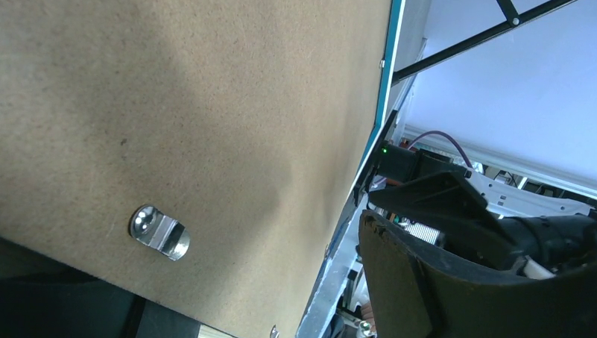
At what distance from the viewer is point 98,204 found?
62mm

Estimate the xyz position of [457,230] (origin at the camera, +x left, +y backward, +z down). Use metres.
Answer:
(-0.128, -0.259, 0.050)

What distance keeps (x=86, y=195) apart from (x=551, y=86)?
85.3 centimetres

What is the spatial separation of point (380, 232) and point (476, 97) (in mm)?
796

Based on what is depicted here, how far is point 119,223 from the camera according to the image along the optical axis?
0.225ft

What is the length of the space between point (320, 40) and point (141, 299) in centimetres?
13.8

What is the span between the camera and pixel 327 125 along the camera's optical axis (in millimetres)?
221

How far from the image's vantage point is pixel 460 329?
6.3 centimetres

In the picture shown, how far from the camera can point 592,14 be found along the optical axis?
553 mm

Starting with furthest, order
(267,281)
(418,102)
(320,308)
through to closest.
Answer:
(418,102) → (320,308) → (267,281)

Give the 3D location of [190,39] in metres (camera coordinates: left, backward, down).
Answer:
(0.025, -0.075, -0.030)

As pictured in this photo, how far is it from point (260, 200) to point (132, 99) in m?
0.088

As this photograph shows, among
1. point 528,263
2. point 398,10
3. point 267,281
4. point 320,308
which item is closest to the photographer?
point 267,281

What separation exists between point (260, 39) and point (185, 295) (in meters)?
0.092

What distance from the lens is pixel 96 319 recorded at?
0.060 m

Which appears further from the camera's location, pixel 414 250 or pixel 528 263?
pixel 528 263

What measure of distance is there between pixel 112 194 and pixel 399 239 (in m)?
0.080

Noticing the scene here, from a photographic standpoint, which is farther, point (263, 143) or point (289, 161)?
point (289, 161)

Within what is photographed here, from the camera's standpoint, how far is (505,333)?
0.179 feet

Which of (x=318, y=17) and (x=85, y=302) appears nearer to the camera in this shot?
(x=85, y=302)

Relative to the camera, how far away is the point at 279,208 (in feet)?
0.567

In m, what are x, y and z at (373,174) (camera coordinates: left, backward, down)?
(-0.135, -0.582, 0.009)

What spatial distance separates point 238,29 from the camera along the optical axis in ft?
0.305
